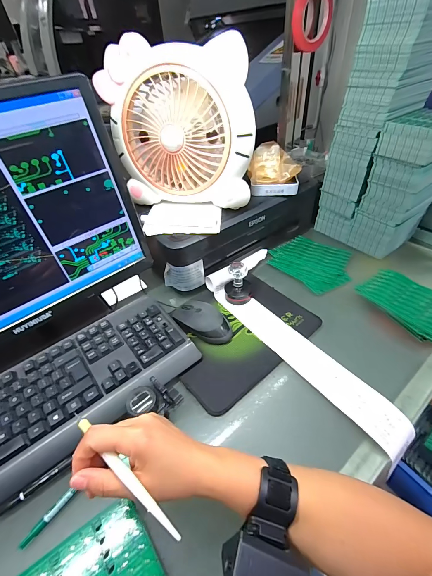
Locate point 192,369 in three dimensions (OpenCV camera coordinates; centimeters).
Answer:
(-3.7, 12.8, 43.3)

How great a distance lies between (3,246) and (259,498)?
16.98 inches

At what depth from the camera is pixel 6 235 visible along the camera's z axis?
377 mm

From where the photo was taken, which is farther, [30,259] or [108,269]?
[108,269]

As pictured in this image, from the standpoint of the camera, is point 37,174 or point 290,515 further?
point 37,174

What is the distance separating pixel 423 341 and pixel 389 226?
23.8cm

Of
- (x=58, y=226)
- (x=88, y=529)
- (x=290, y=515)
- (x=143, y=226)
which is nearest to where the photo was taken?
(x=290, y=515)

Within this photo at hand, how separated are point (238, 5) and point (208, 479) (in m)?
2.767

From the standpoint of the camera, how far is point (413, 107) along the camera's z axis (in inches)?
19.89

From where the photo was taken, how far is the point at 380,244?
1.932 feet

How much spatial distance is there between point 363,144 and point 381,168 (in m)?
0.058

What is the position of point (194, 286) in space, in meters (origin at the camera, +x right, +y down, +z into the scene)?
(-0.043, -0.004, 0.554)

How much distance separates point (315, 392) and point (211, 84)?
48.2 cm

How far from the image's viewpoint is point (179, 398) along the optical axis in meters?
0.402

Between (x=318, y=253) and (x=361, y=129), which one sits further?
(x=318, y=253)

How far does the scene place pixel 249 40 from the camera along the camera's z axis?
212.3 cm

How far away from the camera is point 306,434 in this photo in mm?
359

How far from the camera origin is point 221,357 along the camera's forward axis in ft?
1.470

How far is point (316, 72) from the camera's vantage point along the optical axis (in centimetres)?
153.2

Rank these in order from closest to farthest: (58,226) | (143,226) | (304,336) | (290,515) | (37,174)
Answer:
(290,515)
(37,174)
(58,226)
(304,336)
(143,226)

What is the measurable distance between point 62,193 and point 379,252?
2.008 ft

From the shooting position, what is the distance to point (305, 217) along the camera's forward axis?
0.674 m

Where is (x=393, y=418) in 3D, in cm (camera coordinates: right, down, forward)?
(22.9, 16.9, 35.7)
